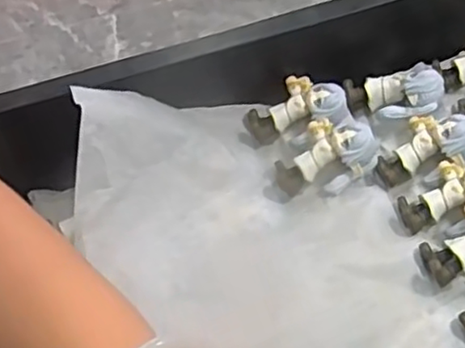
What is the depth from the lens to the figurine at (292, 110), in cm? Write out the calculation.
Opposite edges: (243, 123), (345, 92)
Real span parallel to the image plane ~ 7.0 cm
Apparent span = sqrt((345 - 243)**2 + (123 - 92)**2) = 107 px
Focal length ~ 640 px
Distance = focal length * real span / apparent span = 640 * 7.0 / 107 = 41.9 cm
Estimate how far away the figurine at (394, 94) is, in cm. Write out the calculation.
Opposite edges: (349, 106), (444, 82)
Real span parallel to the image plane ~ 6.4 cm
Apparent span = sqrt((444 - 349)**2 + (106 - 82)**2) = 98 px
Distance = focal length * real span / apparent span = 640 * 6.4 / 98 = 41.8 cm
